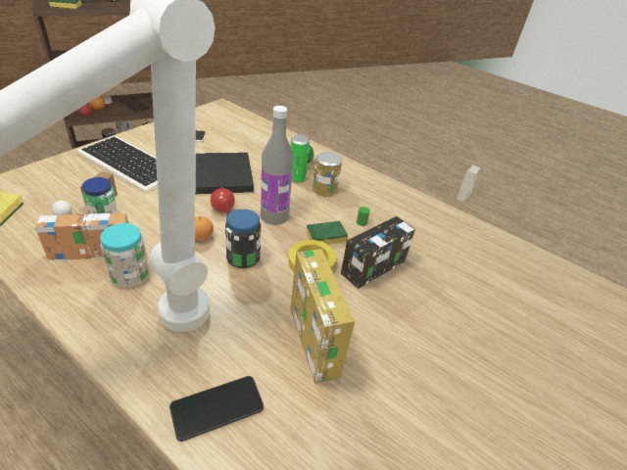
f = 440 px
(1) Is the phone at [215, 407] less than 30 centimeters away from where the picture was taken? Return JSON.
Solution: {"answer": false}
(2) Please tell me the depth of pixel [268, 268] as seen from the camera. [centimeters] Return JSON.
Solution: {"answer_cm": 100.3}
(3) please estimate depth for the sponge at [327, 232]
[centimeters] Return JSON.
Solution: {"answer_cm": 108.7}
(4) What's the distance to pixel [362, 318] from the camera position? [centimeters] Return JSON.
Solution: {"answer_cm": 91.8}
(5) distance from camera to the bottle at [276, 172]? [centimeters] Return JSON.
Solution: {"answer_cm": 102.5}
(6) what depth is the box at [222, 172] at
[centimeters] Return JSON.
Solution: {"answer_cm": 124.7}
